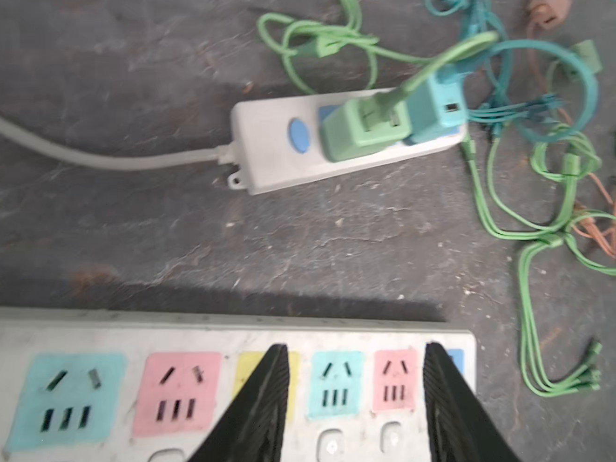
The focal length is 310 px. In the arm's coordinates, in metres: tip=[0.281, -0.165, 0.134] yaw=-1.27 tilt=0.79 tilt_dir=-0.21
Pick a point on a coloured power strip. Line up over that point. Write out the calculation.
Coloured power strip: at (36, 390)
Where the gripper would land: (264, 306)
Error right in the image: about -0.100 m
Error up in the image: about -0.020 m
Image right, in the arm's axes = (cos(yaw), sin(yaw)) = (cos(-1.27), sin(-1.27)) = (0.296, -0.955)
Image up, in the arm's axes = (-sin(yaw), cos(yaw)) = (0.955, 0.296)
Move = error right * image right + error up * image up = -0.100 * (0.296, -0.955) + (-0.020) * (0.955, 0.296) = (-0.049, 0.090) m
New position = tip + move = (0.281, -0.165) + (-0.049, 0.090) = (0.232, -0.075) m
Distance to move = sqrt((-0.049)^2 + 0.090^2) = 0.102 m
Lined up already (within 0.02 m)? 0.102 >= 0.02, so no
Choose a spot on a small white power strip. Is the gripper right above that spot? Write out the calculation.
Small white power strip: at (274, 167)
Where the gripper would land: (264, 306)
Error right in the image: about -0.005 m, after correcting for the viewing angle (in raw pixels, the point is right of the landing spot)
Error up in the image: about 0.080 m
Image right, in the arm's axes = (cos(yaw), sin(yaw)) = (cos(-1.27), sin(-1.27)) = (0.296, -0.955)
Image up, in the arm's axes = (-sin(yaw), cos(yaw)) = (0.955, 0.296)
Move = error right * image right + error up * image up = -0.005 * (0.296, -0.955) + 0.080 * (0.955, 0.296) = (0.075, 0.028) m
New position = tip + move = (0.281, -0.165) + (0.075, 0.028) = (0.356, -0.137) m
Distance to move = sqrt(0.075^2 + 0.028^2) = 0.080 m
Lined up (within 0.02 m)? 0.080 >= 0.02, so no
